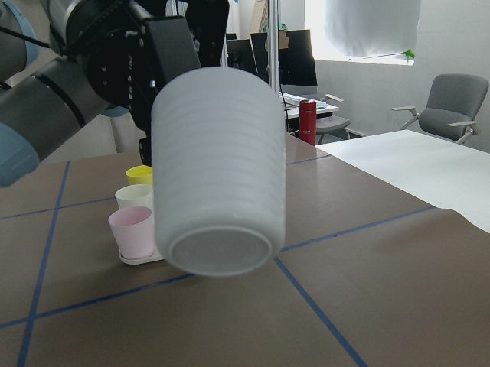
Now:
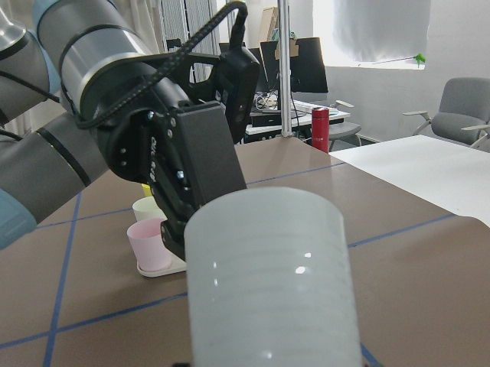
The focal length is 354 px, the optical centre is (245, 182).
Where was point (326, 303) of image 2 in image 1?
moved
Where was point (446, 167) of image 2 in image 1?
[430, 162]
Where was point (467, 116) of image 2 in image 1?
[453, 112]
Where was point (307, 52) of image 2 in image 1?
[297, 44]
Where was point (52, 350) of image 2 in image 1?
[30, 336]
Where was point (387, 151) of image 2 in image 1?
[374, 144]
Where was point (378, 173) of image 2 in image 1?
[364, 166]
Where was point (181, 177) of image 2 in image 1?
moved
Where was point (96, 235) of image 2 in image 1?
[79, 223]
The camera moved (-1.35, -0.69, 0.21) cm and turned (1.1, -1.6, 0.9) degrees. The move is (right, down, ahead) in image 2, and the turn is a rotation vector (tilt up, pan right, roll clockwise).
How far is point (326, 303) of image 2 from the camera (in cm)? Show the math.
In image 1: it moved, so can't triangulate
Estimated depth ≈ 14.0 cm
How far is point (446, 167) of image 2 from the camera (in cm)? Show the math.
In image 1: (430, 162)
Lens distortion: small
With the camera's turn undone = (430, 162) rotated by (-1.1, 1.6, -0.9) degrees = (442, 166)
Shift in x = 442 - 446 = -4 px, too small to triangulate
Estimated depth ≈ 128.3 cm
